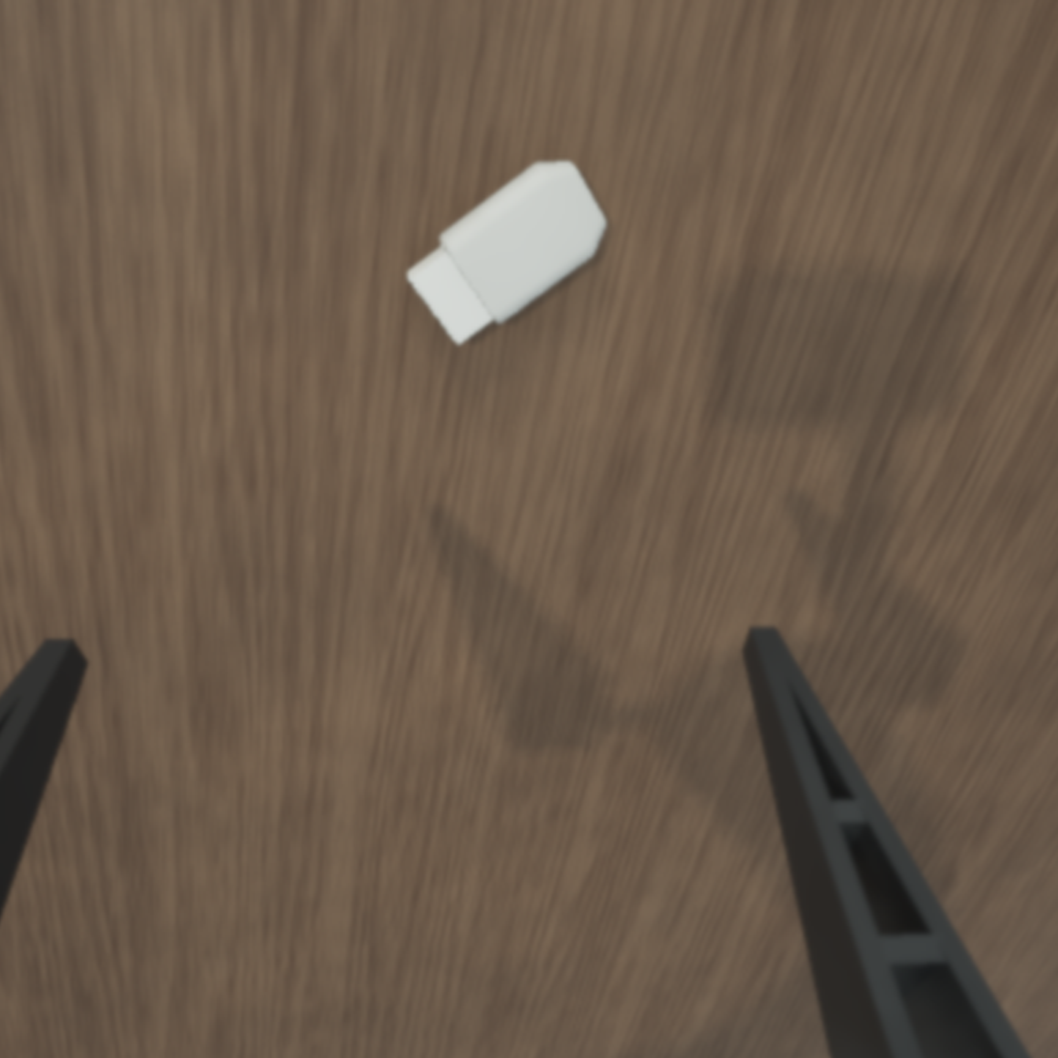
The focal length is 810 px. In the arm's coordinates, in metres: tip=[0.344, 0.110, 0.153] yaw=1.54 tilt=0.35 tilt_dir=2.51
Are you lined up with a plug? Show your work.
Plug: pixel (511, 248)
Spot straight below the gripper: (367, 386)
Gap right in the image ≈ 0.034 m
Gap up in the image ≈ 0.032 m
Image right, in the arm's axes = (cos(yaw), sin(yaw)) = (cos(1.54), sin(1.54)) = (0.031, 1.000)
Image up, in the arm's axes = (-sin(yaw), cos(yaw)) = (-1.000, 0.031)
Move = gap right · image right + gap up · image up = 0.034 · (0.031, 1.000) + 0.032 · (-1.000, 0.031) = (-0.031, 0.035) m
Target = tip + move = (0.344, 0.110) + (-0.031, 0.035) = (0.313, 0.145) m
Length of the move = √((-0.031)² + 0.035²) = 0.047 m
Lined up (within 0.02 m)? 0.047 ≥ 0.02, so no
